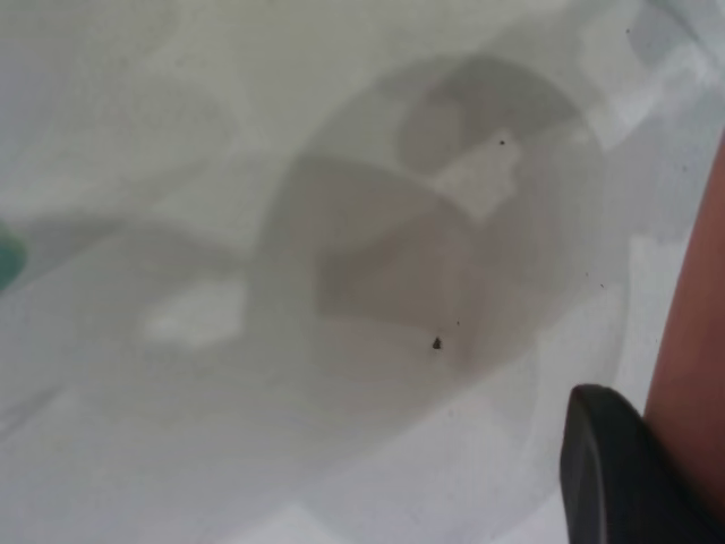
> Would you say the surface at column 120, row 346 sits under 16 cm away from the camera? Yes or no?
No
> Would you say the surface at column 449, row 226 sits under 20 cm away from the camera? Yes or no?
No
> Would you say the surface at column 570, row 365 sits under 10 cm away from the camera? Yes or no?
No
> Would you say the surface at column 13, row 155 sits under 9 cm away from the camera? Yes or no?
No
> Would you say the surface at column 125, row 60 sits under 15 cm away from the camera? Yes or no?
No
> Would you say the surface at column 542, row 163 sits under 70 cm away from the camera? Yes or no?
Yes
